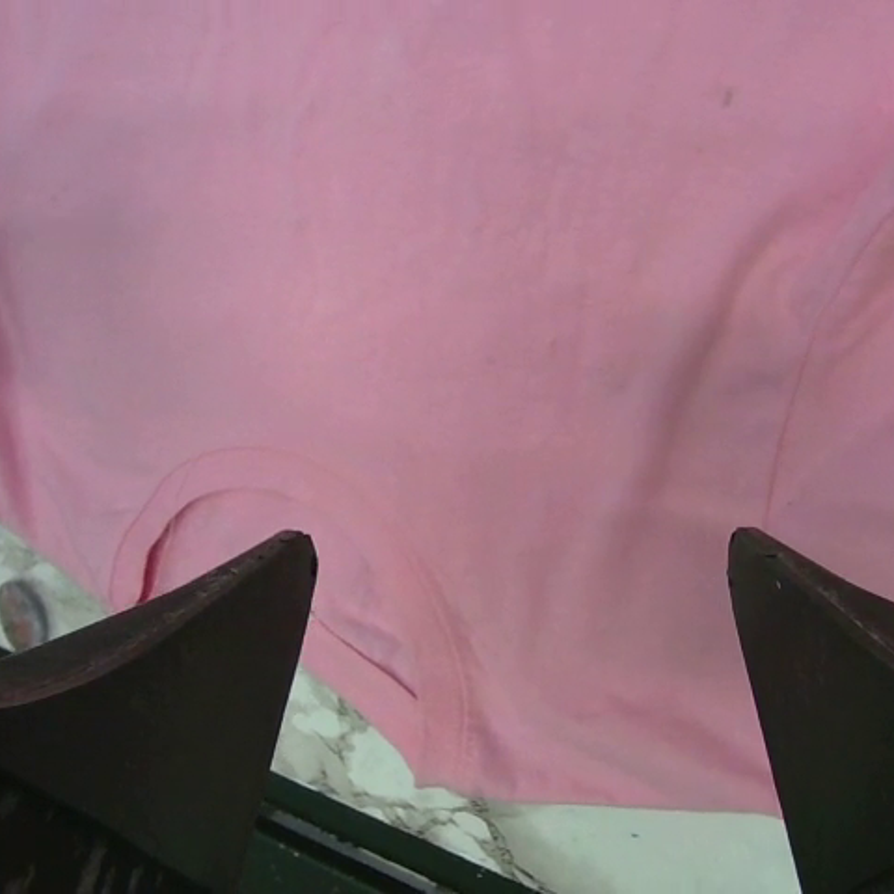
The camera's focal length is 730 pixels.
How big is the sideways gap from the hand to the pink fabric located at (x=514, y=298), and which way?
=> left 0.4 centimetres
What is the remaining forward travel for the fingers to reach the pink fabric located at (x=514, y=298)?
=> 11.9 centimetres
